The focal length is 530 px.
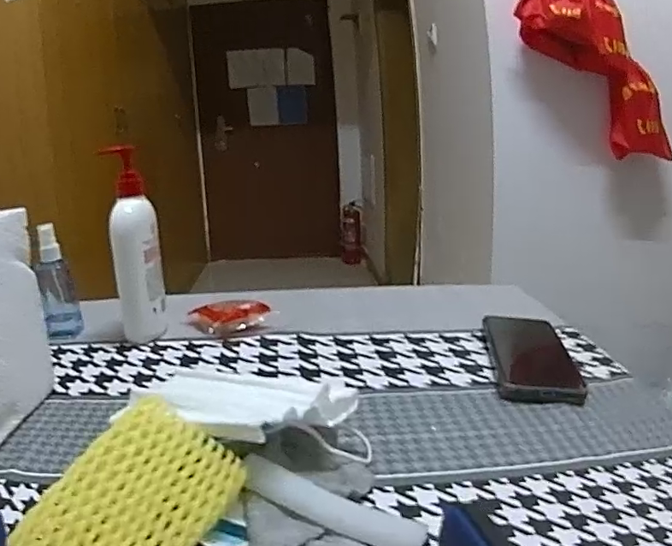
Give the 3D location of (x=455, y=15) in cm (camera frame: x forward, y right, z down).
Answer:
(155.8, 42.8, -84.7)

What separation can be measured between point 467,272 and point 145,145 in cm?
168.3

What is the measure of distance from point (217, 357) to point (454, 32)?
4.980ft

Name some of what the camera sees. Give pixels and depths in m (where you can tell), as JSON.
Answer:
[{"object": "white foam tube", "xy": [339, 512], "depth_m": 0.246}, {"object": "face mask", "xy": [263, 405], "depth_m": 0.269}, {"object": "net", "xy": [129, 512]}]

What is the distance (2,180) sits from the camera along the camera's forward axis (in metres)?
1.40

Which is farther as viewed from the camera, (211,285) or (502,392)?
(211,285)

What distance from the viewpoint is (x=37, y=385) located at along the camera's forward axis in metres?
0.37

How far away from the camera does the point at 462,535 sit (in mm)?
98

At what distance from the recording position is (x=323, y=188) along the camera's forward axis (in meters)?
4.05

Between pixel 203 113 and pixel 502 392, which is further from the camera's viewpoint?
pixel 203 113

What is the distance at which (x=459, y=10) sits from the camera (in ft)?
4.95

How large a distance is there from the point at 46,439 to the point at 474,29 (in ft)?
4.99

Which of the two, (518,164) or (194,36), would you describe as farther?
(194,36)

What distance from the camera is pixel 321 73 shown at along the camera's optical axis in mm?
3828

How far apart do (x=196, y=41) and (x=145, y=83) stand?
1.47 metres

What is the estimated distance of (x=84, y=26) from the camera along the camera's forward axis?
1626mm

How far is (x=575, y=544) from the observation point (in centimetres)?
23.5

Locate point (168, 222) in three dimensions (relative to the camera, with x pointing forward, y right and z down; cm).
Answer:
(283.8, -93.0, -30.0)
